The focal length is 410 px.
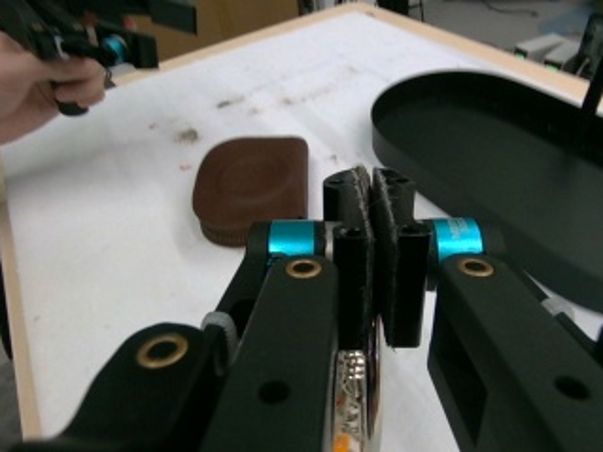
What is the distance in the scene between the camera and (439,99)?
408mm

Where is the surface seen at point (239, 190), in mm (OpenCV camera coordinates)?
(-45, -27, 308)

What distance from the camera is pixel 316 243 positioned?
0.296 ft

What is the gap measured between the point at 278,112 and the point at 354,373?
37.8 centimetres

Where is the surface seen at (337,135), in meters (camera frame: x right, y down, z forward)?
(0.035, -0.087, 0.391)

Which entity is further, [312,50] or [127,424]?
[312,50]

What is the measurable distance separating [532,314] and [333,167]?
0.30 meters

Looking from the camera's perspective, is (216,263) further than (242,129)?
No

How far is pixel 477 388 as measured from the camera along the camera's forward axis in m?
0.07

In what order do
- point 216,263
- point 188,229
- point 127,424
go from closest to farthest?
point 127,424 → point 216,263 → point 188,229

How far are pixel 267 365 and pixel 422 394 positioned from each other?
0.18 metres

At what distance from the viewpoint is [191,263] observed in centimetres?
29.7

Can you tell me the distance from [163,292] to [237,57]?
14.83 inches

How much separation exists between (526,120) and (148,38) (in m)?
0.32

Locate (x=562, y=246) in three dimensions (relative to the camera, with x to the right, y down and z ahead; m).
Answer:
(0.175, 0.014, 0.262)

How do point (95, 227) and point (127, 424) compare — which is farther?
point (95, 227)

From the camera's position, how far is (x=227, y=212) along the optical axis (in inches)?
11.56

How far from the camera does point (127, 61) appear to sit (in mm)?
284

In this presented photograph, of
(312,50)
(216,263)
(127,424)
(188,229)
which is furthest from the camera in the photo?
(312,50)

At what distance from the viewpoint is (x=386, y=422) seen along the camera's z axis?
0.20m

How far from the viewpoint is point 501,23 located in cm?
213.0

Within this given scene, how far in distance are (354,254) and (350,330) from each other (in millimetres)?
17

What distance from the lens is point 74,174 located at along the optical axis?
0.40 meters
